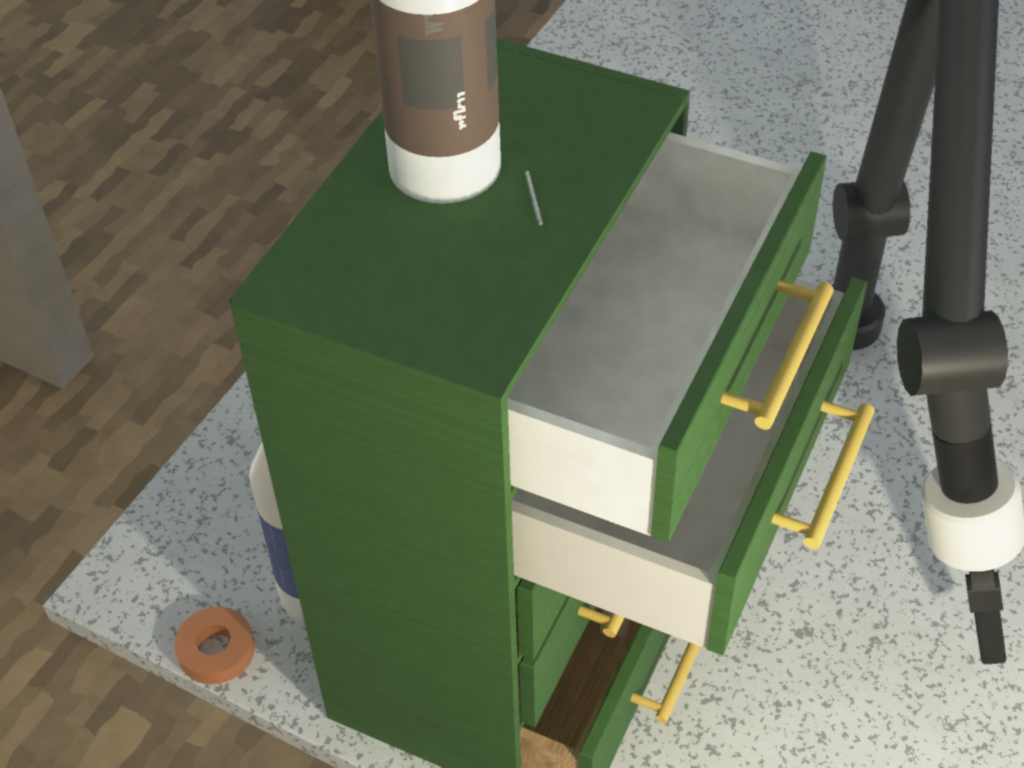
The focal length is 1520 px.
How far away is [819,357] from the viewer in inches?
41.95

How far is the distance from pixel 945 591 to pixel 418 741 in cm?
51.6

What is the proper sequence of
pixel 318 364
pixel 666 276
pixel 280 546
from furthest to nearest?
pixel 280 546, pixel 666 276, pixel 318 364

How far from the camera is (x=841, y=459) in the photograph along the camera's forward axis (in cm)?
105.8

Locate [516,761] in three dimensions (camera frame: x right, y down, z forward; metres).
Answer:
(0.004, 0.311, 1.248)

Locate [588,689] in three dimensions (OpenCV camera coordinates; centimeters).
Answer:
(6.8, 27.3, 135.5)

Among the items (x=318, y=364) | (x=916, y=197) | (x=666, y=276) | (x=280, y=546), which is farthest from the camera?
(x=916, y=197)

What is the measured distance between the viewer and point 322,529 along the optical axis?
1106 millimetres

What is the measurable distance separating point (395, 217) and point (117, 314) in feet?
5.879

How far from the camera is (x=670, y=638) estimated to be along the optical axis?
1.401 metres

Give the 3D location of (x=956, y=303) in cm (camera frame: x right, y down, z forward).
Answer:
(31.8, -5.8, 108.5)

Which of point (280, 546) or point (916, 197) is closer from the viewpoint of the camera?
point (280, 546)

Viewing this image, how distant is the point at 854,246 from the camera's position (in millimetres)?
1534

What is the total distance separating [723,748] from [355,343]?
1.965 ft

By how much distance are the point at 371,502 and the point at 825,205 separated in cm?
91.1

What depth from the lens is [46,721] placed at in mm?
2161

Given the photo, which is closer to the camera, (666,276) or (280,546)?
(666,276)

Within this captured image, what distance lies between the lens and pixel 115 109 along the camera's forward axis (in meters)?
3.051

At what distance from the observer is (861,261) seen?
60.78 inches

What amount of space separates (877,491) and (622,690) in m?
0.399

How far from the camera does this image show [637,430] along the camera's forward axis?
1008mm

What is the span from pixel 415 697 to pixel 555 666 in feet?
0.397

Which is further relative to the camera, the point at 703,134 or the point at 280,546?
the point at 703,134
